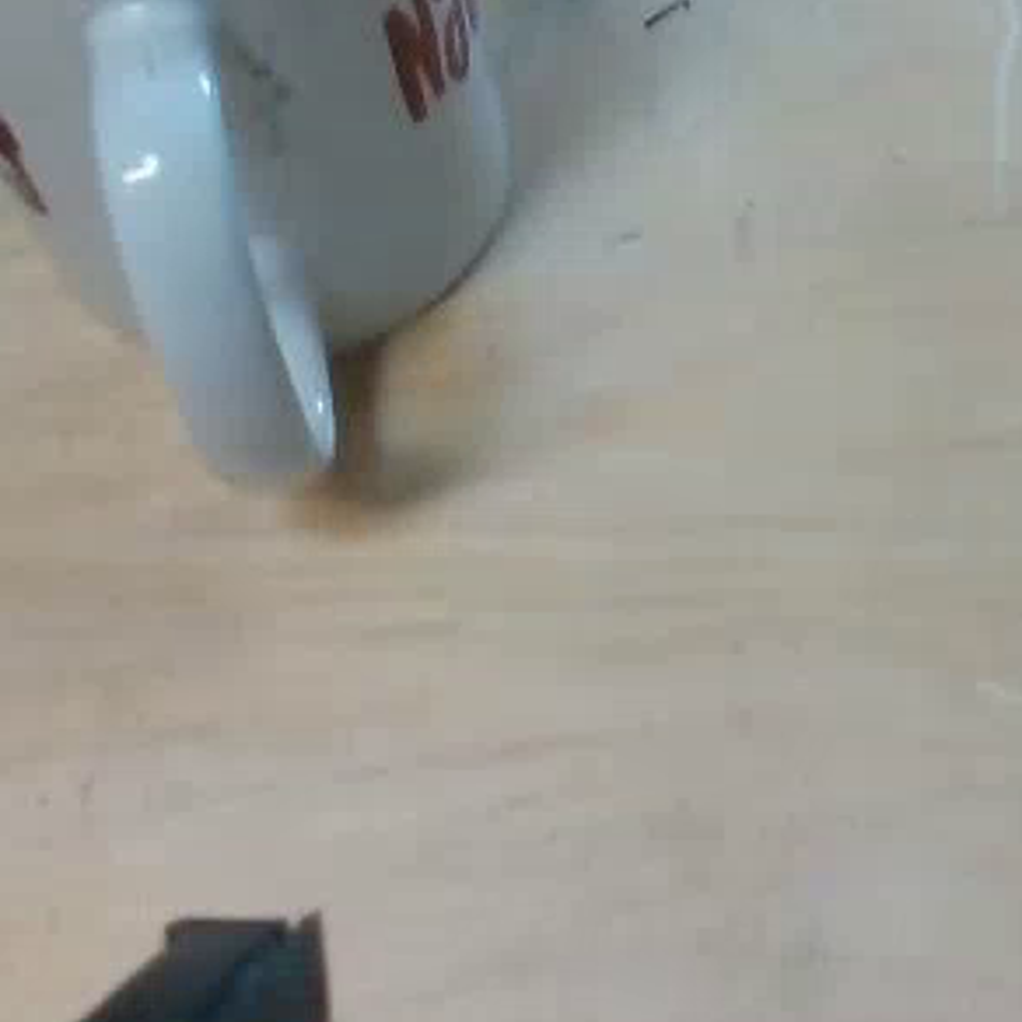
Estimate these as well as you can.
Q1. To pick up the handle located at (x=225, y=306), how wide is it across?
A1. 0.7 inches

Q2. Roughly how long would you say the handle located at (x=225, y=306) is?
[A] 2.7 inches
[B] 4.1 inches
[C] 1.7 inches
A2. [A] 2.7 inches

